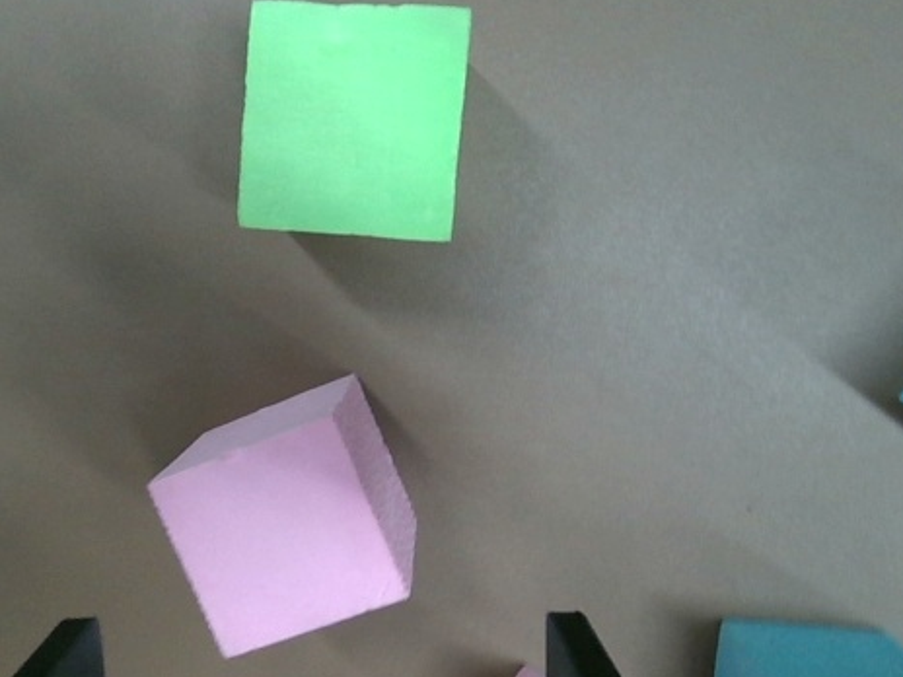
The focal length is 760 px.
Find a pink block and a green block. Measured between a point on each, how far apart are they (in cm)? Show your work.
Pink block: at (287, 512), depth ≈ 21.6 cm
Green block: at (353, 121), depth ≈ 19.8 cm
Difference in the image plane ≈ 10.9 cm
Depth difference = 21.6 - 19.8 = 1.8 cm
Total distance = √(difference in the image plane² + depth difference²) = √(10.9² + 1.8²) = 11.0 cm
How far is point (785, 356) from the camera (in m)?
0.256
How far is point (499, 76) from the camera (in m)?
0.250
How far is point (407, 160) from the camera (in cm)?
19.8
